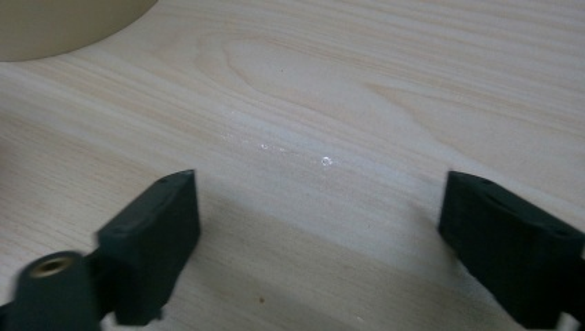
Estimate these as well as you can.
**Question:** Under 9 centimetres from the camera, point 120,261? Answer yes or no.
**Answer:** Yes

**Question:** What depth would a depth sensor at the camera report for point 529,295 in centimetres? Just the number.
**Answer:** 6.1

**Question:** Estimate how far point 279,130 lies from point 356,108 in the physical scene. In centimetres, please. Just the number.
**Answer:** 3.4

